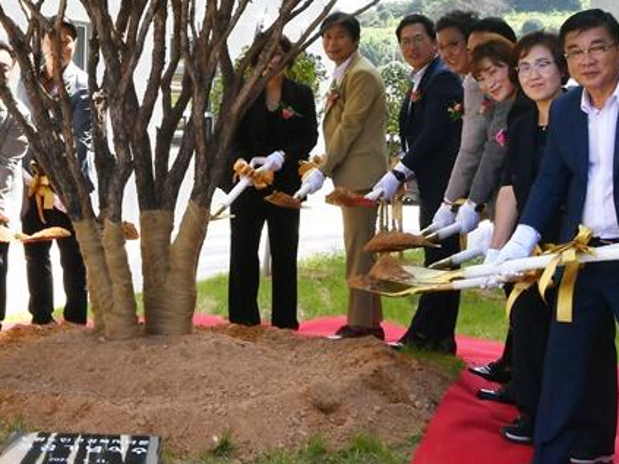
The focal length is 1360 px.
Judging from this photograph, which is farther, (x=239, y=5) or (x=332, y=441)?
(x=239, y=5)

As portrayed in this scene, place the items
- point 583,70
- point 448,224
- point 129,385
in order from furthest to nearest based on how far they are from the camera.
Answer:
point 448,224 → point 129,385 → point 583,70

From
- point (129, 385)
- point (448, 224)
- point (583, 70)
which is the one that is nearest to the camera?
point (583, 70)

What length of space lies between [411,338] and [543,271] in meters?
2.65

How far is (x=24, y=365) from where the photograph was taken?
6.38 meters

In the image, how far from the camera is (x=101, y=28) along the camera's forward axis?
22.3 ft

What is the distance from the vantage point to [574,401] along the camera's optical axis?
5.30 m

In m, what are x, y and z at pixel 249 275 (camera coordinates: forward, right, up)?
(8.41, -0.37, -0.27)

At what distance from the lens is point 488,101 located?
7.17m

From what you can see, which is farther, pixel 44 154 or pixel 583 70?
pixel 44 154

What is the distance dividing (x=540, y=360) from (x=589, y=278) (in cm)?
83

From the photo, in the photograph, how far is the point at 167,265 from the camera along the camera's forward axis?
6852 mm

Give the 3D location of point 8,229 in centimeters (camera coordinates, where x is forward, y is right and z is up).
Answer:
(731, -164, 1)

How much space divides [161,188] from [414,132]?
1.73 metres

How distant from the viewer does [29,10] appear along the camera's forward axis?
6806mm

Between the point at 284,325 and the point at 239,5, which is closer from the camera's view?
the point at 239,5

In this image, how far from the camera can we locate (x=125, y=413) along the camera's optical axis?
5632 mm

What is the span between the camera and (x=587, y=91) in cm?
529

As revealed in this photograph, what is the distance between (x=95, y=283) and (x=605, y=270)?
2.72 meters

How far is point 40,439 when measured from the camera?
5.11 m

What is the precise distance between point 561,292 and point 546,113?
1.16m

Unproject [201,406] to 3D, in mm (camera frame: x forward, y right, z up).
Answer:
(5737, -455, -723)

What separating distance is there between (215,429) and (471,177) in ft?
7.89
